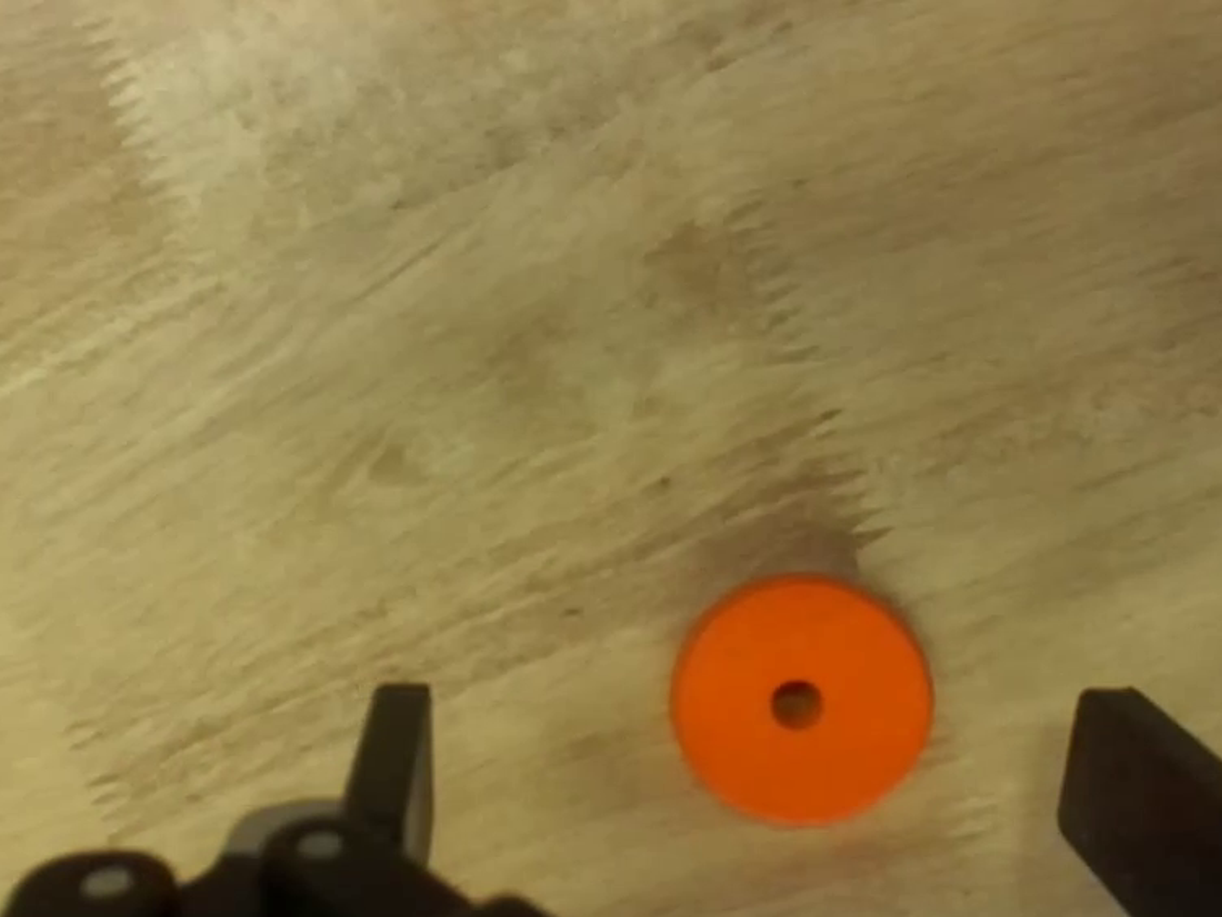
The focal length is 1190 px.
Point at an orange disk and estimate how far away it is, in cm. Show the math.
Location: (798, 677)
Edges: (709, 610), (889, 791)
Span in the image = √((889 - 709)² + (791 - 610)²) = 255 px
Physical span ≈ 3.7 cm
Distance from the camera = focal length · physical span / span in the image = 1190 · 3.7 / 255 = 17.3 cm
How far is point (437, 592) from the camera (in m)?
0.189
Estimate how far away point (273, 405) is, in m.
0.189
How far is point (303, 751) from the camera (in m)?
0.196
